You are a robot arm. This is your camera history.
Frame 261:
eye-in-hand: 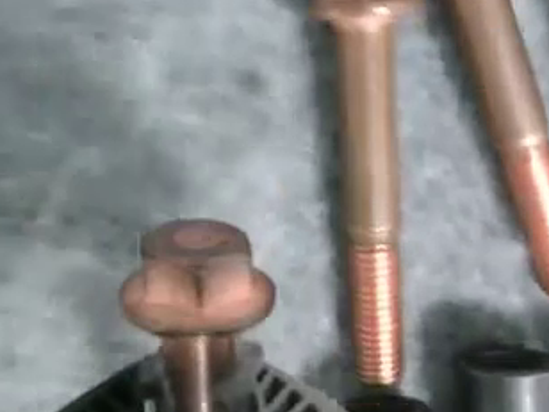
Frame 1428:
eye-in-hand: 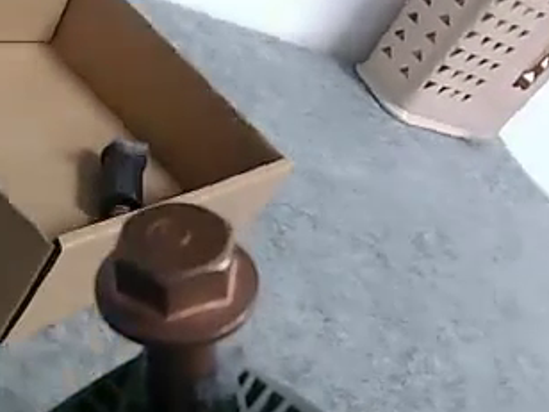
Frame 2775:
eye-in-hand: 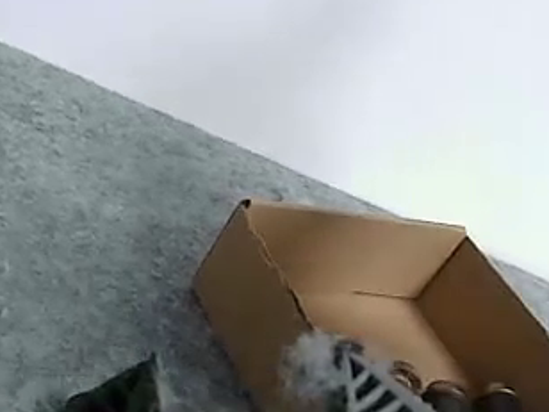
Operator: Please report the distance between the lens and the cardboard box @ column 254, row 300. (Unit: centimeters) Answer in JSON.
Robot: {"estimate_cm": 32.1}
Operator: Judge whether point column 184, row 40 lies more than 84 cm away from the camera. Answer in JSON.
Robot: {"estimate": false}
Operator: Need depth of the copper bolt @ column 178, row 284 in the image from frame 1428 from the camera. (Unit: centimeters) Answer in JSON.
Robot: {"estimate_cm": 9.5}
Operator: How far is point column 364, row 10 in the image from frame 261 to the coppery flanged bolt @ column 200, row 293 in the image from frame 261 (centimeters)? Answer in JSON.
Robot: {"estimate_cm": 5.6}
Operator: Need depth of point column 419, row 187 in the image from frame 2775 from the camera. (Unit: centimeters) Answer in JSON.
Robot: {"estimate_cm": 52.1}
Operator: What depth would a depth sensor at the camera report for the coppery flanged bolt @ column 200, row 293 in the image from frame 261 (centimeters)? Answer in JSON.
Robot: {"estimate_cm": 11.2}
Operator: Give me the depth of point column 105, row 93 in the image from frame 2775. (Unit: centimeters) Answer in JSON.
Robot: {"estimate_cm": 46.0}
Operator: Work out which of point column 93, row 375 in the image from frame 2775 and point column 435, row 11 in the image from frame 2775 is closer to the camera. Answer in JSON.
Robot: {"estimate": "point column 93, row 375 in the image from frame 2775"}
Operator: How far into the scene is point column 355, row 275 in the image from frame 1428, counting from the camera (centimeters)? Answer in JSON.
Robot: {"estimate_cm": 42.5}
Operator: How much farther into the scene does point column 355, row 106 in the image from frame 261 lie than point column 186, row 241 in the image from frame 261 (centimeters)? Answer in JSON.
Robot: {"estimate_cm": 2.3}
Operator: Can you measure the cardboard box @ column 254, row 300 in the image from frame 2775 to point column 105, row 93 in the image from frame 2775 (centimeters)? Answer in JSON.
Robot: {"estimate_cm": 19.4}
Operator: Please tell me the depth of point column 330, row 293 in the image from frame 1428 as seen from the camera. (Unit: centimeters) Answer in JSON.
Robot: {"estimate_cm": 39.9}
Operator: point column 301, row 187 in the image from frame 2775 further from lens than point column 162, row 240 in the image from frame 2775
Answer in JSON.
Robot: {"estimate": true}
